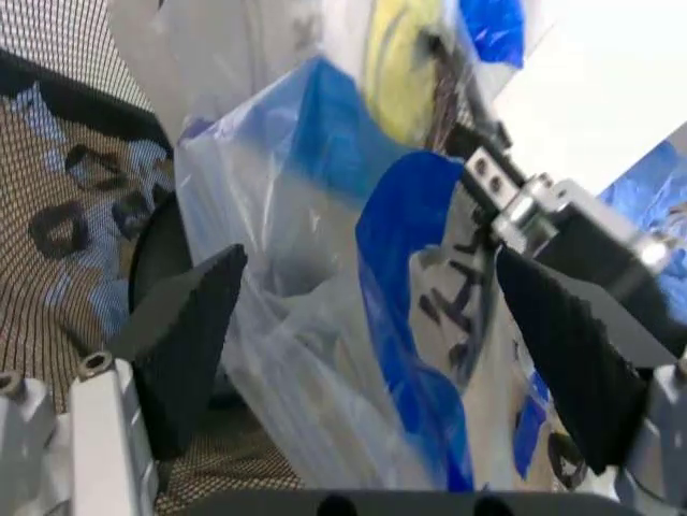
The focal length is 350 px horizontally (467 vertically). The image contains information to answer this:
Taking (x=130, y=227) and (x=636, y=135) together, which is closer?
(x=130, y=227)

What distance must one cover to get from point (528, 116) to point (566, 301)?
1.688 feet

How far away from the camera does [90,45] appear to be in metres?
0.41

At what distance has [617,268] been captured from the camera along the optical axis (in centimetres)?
12.1

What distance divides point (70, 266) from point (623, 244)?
0.49 metres

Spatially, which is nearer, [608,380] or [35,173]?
[608,380]

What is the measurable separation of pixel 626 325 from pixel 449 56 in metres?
0.13

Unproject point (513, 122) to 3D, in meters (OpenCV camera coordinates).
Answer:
(0.261, -0.156, 0.532)

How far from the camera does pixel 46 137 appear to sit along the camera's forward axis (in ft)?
1.41

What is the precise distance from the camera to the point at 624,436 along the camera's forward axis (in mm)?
80

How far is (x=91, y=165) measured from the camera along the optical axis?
447 mm

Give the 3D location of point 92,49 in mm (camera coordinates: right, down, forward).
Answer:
(-295, -184, 408)

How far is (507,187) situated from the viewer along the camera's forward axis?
0.16 m

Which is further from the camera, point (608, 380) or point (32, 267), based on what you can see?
point (32, 267)

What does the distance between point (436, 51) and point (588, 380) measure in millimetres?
138

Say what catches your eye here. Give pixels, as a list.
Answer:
- bag [354,323]

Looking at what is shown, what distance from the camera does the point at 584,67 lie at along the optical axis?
0.48 meters

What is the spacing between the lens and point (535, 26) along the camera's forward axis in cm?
39.0
